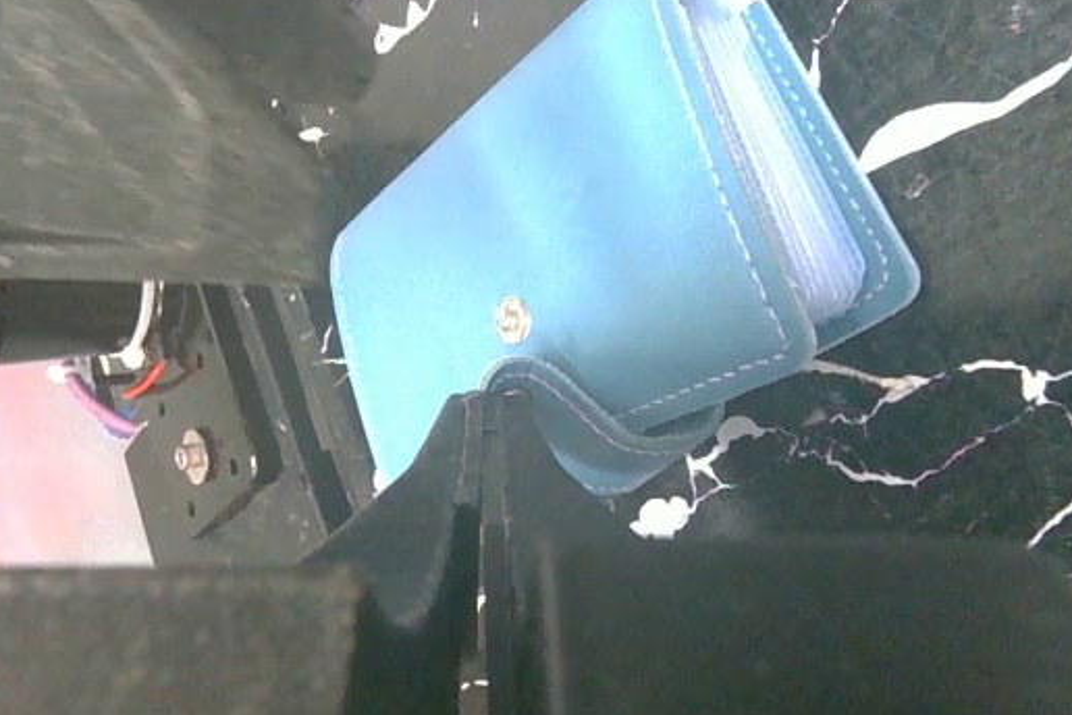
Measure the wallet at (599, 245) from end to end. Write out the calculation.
True size ≈ 10.8 cm
Opposite edges: (359, 408), (817, 98)
Size in the image = √((817 - 359)² + (408 - 98)²) = 553 px
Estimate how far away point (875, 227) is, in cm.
13.8
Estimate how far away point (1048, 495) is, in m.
0.129
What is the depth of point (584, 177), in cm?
14.9
